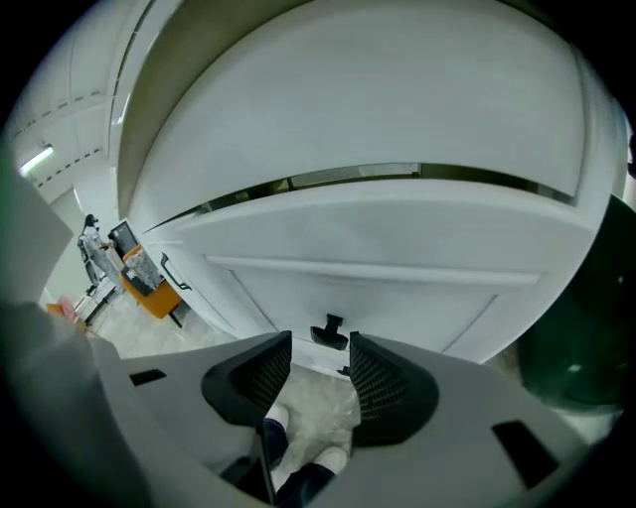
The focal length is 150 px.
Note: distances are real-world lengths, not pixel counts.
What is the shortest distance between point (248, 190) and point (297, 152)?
0.152ft

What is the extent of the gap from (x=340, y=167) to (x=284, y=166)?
3.0 centimetres

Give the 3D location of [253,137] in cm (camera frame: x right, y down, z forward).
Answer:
(-3.4, -6.6, 6.3)

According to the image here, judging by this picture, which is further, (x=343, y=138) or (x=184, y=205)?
(x=184, y=205)

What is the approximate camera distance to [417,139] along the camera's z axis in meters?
0.042

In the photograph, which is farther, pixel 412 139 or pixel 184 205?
pixel 184 205

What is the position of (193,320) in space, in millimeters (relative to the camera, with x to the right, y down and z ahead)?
(-876, 438, 825)

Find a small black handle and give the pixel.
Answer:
[330, 332]

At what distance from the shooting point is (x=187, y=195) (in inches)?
4.43

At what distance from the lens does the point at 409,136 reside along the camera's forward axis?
43mm

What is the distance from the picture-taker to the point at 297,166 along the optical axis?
0.069 metres

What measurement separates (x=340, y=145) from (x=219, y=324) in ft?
2.441

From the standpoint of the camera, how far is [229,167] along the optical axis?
3.16 inches

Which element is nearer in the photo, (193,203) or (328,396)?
(193,203)

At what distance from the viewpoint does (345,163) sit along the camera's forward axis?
2.38 inches

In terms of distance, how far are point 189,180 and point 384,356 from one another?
193mm

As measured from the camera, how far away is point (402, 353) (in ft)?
0.213

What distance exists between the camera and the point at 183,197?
116 millimetres
